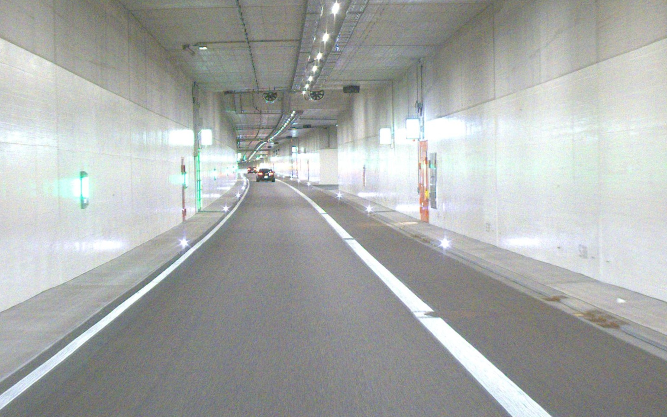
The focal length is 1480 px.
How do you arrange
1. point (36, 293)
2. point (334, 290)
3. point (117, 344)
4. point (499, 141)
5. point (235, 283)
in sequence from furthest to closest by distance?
point (499, 141), point (235, 283), point (334, 290), point (36, 293), point (117, 344)

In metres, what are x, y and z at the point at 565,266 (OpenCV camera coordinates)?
(3.58, 0.89, 22.96)

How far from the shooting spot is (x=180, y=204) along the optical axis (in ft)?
129

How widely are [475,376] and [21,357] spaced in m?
3.75

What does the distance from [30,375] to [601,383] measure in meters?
4.22

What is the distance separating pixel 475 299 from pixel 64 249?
5570mm

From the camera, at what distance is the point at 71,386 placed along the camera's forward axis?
1076 cm

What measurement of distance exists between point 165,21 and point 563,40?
11.9 metres

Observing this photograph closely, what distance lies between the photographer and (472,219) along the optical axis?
36.9m

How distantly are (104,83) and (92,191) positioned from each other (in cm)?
239

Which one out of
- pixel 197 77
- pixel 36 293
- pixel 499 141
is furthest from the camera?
pixel 197 77

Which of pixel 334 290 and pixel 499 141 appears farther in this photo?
pixel 499 141

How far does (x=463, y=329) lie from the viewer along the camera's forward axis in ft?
47.8

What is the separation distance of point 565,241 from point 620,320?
8.98 m

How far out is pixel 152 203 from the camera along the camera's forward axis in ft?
104

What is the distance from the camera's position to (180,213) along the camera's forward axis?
1537 inches

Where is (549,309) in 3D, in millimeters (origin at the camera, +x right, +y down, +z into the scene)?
(2393, 1114, 16493)

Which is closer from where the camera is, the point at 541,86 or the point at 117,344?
the point at 117,344

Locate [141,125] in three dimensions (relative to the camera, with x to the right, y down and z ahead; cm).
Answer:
(-387, -167, 2980)

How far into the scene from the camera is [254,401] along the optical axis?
994 cm

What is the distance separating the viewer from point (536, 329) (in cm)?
1455

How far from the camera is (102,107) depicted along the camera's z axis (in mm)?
23810
